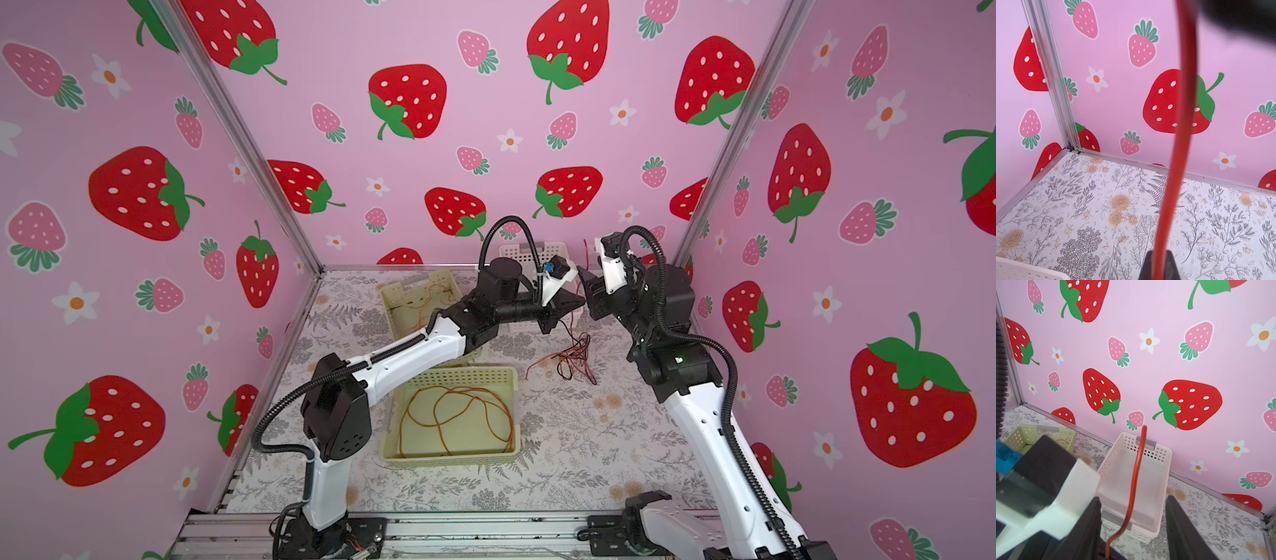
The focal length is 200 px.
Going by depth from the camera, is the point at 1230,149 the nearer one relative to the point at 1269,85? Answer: no
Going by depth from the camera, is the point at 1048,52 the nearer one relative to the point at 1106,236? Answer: no
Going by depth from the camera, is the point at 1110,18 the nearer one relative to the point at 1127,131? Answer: yes
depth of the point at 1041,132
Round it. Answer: It's 60 cm away.
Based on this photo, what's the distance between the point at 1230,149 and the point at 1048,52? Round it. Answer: About 51 cm apart.
